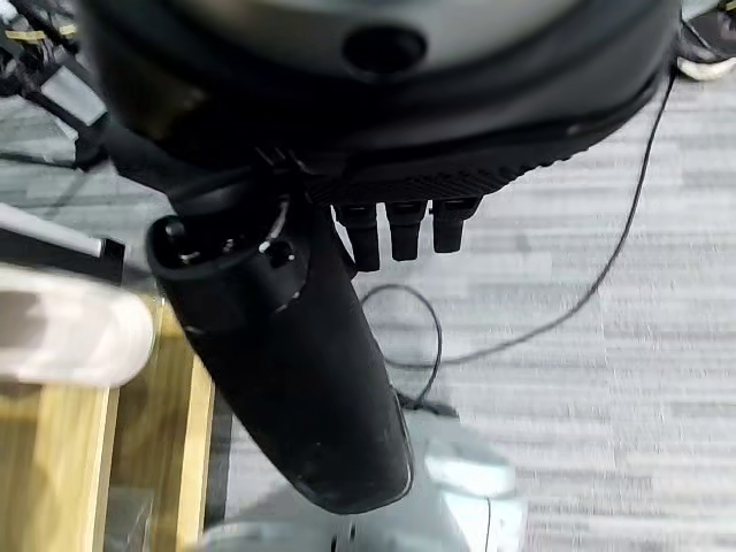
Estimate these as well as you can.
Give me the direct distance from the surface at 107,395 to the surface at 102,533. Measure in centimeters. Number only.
12.2
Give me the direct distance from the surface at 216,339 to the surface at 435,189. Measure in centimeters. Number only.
5.4
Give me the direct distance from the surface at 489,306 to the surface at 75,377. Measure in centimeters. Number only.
52.8
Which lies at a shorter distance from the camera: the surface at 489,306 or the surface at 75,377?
surface at 75,377
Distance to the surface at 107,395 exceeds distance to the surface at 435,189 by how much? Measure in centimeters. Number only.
25.3
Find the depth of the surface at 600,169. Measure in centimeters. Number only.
58.1
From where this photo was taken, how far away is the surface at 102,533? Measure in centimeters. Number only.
31.2
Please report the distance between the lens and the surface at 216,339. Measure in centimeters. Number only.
7.0
